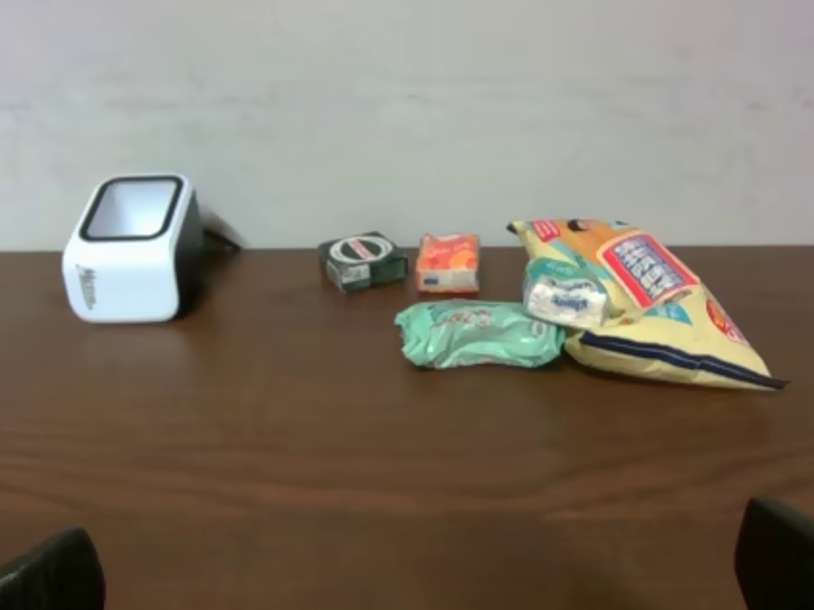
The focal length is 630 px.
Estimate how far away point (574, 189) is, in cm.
56.5
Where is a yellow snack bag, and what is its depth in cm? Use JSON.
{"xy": [670, 337], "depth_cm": 37.9}
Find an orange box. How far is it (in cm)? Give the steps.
Pixel: (449, 258)
Edge pixels: (416, 263), (478, 263)
Span in pixels = 478 - 416 = 62 px
True span ≈ 5.0 cm
Distance from the camera = focal length * true span / span in pixels = 630 * 5.0 / 62 = 50.8 cm
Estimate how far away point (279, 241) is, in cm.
61.1
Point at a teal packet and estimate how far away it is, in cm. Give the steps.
Pixel: (460, 333)
Edge pixels: (401, 335), (563, 332)
Span in pixels = sqrt((563 - 401)^2 + (335 - 332)^2) = 162 px
True span ≈ 10.6 cm
Distance from the camera = focal length * true span / span in pixels = 630 * 10.6 / 162 = 41.2 cm
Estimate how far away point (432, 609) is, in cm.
27.2
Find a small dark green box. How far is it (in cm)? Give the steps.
Pixel: (362, 260)
Edge pixels: (324, 269), (401, 253)
Span in pixels = sqrt((401 - 324)^2 + (269 - 253)^2) = 79 px
True span ≈ 6.7 cm
Distance from the camera = focal length * true span / span in pixels = 630 * 6.7 / 79 = 53.4 cm
